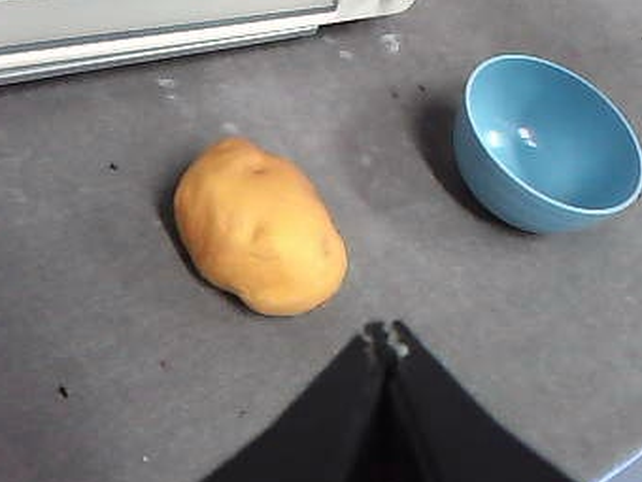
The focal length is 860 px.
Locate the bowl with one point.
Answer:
(548, 144)

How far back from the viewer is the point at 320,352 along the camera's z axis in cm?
42.6

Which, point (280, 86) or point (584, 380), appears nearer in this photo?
point (584, 380)

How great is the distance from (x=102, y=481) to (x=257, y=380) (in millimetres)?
80

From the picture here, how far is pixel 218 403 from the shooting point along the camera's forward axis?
1.295 ft

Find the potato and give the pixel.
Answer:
(263, 227)

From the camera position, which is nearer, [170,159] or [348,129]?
[170,159]

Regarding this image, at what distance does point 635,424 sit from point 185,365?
24.5 cm

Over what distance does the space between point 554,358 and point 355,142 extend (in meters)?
0.170

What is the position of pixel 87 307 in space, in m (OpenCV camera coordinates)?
(-0.105, 0.029, 0.400)

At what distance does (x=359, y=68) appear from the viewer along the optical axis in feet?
1.824

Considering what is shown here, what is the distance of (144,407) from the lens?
383 millimetres

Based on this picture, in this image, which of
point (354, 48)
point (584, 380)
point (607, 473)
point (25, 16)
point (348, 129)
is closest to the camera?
point (25, 16)

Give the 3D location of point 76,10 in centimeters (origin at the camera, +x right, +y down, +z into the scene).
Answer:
(-11.8, -11.2, 41.9)

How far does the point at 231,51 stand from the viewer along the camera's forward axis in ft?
1.714

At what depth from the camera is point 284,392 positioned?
0.408m

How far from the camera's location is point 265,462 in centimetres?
9.0

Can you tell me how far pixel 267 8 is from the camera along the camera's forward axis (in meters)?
0.489

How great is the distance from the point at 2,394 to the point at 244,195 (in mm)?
129
